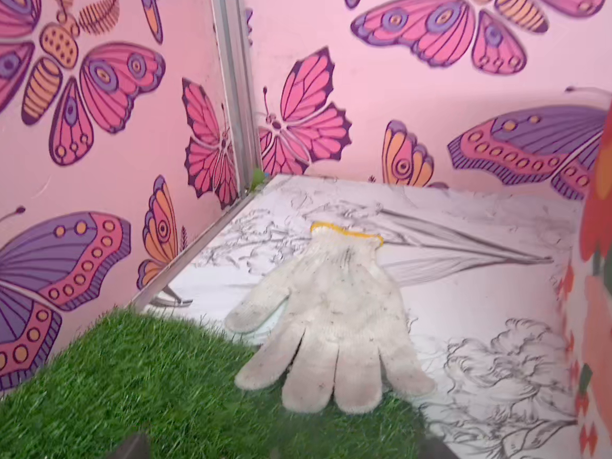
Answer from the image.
Looking at the white glove at (330, 324) and the grass mat at (41, 439), the camera sits closer to the grass mat.
The image puts the surface at (228, 379) at a depth of twenty-three centimetres.
Between the surface at (603, 186) and the surface at (595, 144), the more distant from the lens is the surface at (595, 144).
The additional distance from the camera to the surface at (571, 121), beyond the surface at (26, 128), is seventeen centimetres.
The depth of the surface at (463, 391) is twenty-three centimetres.
The surface at (461, 130) is at a depth of forty-eight centimetres.
